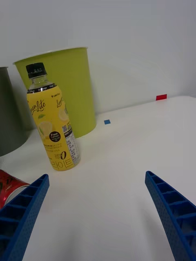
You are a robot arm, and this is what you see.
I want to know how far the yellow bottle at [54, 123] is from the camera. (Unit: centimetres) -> 28.5 centimetres
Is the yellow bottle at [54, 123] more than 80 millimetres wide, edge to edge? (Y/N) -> N
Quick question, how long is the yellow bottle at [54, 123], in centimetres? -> 20.5 centimetres
